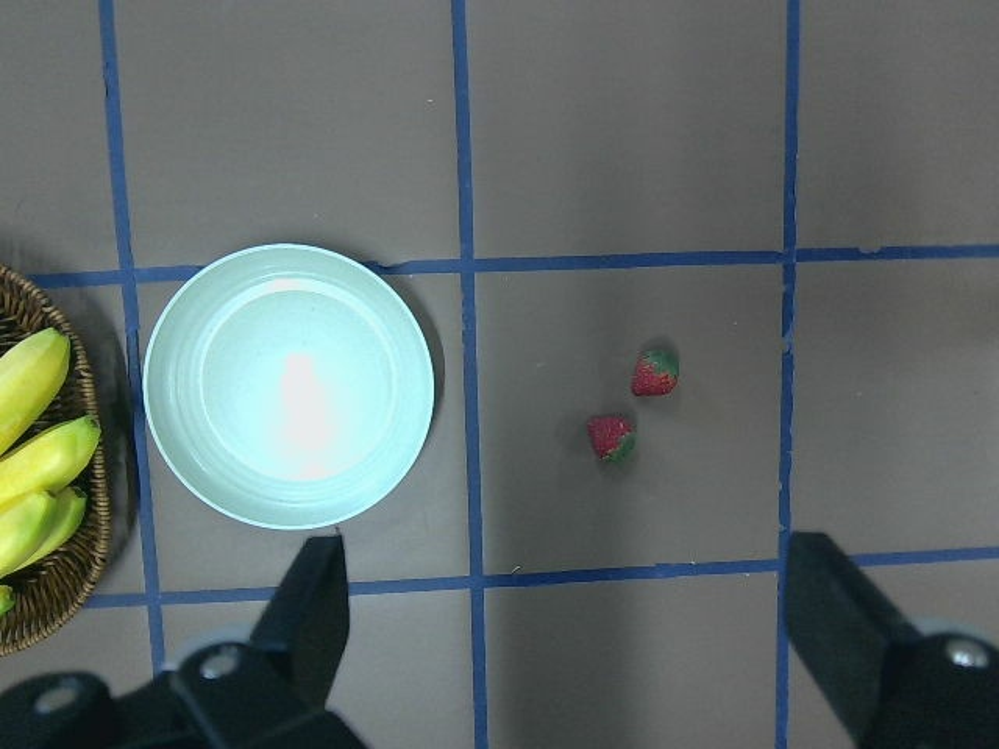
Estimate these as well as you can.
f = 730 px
gripper advance to level with the plate @ 289,373 = 35 cm
required lateral move for the plate @ 289,373 = left
